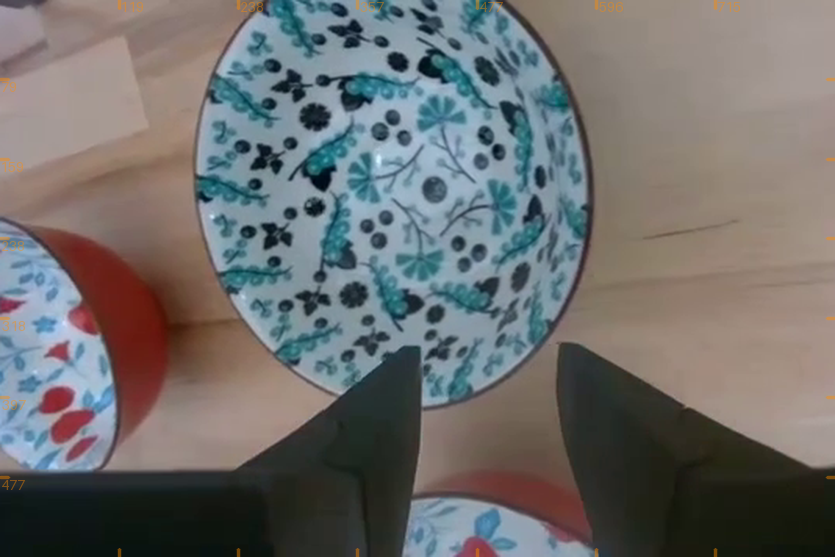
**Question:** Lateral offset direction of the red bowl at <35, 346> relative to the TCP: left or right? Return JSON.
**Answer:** {"answer": "left"}

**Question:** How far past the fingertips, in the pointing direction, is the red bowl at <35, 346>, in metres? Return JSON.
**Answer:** {"answer_m": 0.134}

